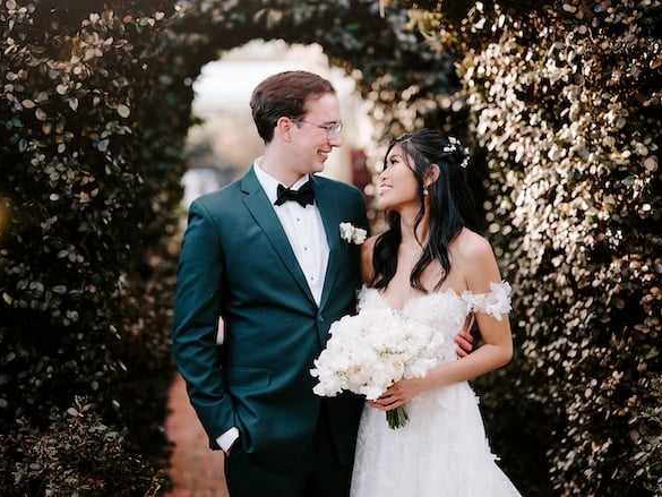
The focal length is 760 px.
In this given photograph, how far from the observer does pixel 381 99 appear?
5916 mm

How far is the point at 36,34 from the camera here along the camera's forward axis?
3.18 metres

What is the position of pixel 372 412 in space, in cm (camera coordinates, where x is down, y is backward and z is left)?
(63, -294, -16)

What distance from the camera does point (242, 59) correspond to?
75.7 ft

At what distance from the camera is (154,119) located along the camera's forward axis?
5.75m

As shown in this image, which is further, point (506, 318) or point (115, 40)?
point (115, 40)

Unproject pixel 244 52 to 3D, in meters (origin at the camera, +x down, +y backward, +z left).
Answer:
(-5.87, -22.86, 2.58)

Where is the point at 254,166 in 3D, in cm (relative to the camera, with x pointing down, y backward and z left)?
(-32, -302, 31)

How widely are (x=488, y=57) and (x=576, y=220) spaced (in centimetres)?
98

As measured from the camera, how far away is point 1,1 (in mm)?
3048

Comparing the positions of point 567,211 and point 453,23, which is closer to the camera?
point 567,211

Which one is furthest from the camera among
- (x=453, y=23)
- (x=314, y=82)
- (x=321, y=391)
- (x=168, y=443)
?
(x=168, y=443)

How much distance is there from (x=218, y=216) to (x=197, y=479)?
10.4 feet

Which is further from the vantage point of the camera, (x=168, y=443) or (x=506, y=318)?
(x=168, y=443)

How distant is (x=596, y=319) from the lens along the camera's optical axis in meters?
3.26

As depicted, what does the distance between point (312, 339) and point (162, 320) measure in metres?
4.08

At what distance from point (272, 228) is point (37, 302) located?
1.07 m

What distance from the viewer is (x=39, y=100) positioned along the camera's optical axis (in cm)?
304

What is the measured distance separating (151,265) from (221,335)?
1600mm

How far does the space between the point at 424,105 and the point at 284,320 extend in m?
2.99

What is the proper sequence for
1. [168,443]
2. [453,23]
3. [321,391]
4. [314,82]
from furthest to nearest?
[168,443]
[453,23]
[314,82]
[321,391]

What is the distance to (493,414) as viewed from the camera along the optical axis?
4588mm

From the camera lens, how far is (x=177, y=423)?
272 inches
